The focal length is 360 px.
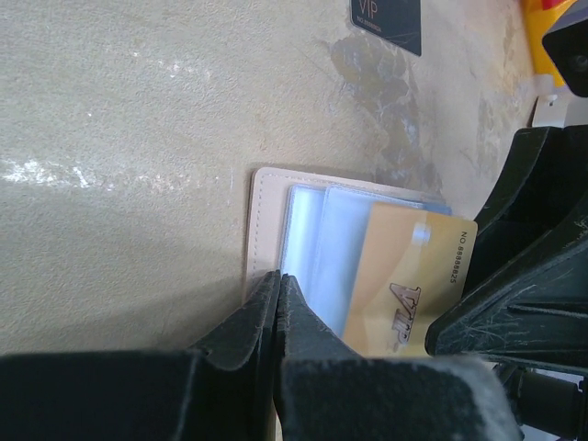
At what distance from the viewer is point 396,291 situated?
0.537ft

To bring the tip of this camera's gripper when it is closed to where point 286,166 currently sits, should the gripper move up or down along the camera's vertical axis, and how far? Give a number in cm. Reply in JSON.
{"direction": "up", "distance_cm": 5.0}

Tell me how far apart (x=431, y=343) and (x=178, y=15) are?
0.152 m

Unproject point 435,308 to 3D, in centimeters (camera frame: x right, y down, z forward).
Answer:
(6.2, 3.9, 16.5)

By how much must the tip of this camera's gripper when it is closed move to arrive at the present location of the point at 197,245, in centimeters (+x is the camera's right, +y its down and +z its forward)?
(-2.9, -1.6, -1.8)

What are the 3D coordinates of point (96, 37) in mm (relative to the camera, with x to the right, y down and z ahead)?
(-60, -55, 104)

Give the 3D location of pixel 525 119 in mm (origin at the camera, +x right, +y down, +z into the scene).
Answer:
(310, -142, 485)

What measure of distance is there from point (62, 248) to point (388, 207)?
0.400 feet

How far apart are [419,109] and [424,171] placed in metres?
0.044

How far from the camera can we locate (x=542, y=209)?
17.3 centimetres

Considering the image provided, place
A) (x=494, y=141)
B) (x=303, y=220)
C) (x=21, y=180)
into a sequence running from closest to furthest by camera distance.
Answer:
(x=21, y=180) → (x=303, y=220) → (x=494, y=141)

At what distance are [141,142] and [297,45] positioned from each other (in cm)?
9.0

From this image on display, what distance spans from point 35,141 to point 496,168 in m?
0.418

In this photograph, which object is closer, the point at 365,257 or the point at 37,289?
the point at 37,289

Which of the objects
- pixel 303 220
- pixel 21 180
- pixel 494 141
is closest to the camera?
pixel 21 180

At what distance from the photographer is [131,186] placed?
113mm

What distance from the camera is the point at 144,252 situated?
0.383 ft

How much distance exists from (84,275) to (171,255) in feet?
0.089

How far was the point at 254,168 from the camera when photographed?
148mm

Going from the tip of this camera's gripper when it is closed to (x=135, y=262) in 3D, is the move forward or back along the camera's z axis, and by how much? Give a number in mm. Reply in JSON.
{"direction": "back", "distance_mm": 34}

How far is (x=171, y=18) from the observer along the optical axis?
12.0 centimetres

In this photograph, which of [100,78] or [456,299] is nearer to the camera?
[100,78]

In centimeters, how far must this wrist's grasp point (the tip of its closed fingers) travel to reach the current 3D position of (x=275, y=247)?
1.5

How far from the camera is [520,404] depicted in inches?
16.46

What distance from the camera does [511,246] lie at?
0.564 ft

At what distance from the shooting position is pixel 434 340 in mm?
138

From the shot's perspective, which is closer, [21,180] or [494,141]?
[21,180]
